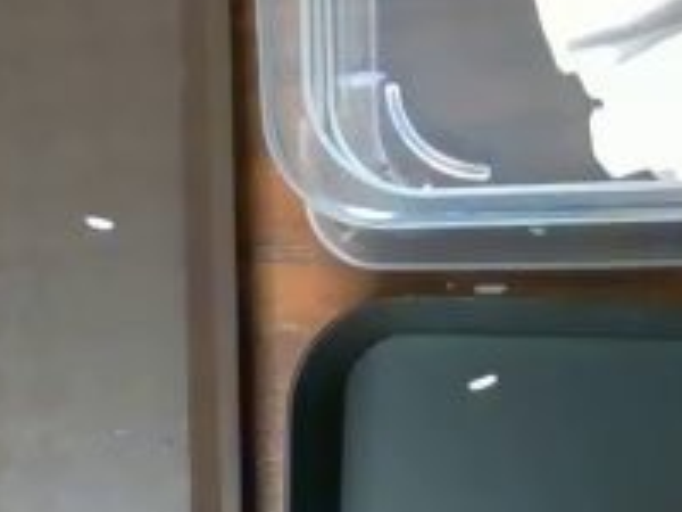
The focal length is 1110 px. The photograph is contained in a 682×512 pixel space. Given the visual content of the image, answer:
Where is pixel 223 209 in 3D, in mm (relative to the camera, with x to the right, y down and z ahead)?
(-30, -12, 283)

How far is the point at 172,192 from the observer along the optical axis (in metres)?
0.284

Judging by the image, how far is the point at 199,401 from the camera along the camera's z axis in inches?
11.08

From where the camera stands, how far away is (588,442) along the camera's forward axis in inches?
10.87

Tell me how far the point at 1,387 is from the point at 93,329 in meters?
0.030

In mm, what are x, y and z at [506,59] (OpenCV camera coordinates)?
(35, -44, 279)

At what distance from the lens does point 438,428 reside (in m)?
0.278

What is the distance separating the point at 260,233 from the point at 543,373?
7.5 cm

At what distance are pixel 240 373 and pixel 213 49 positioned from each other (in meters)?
0.081

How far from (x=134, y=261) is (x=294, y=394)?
2.09 inches

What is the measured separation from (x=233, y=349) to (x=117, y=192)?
50mm

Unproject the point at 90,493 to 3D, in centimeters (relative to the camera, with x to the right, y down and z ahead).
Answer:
(-6.5, 6.2, 28.2)

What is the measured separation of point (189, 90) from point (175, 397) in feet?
0.255

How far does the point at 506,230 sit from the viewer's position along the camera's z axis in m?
0.273

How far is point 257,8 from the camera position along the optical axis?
28.4 centimetres

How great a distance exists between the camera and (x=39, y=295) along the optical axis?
0.285 m

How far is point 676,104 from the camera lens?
25.9 cm

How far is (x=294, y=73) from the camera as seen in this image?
0.282 metres
